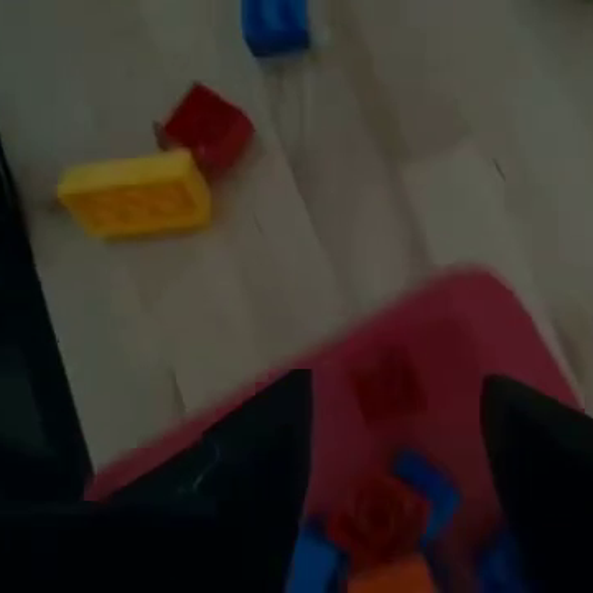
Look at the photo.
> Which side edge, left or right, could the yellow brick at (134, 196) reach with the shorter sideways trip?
left
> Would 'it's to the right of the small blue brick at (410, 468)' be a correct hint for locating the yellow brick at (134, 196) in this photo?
no
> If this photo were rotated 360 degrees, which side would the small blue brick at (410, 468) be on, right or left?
right
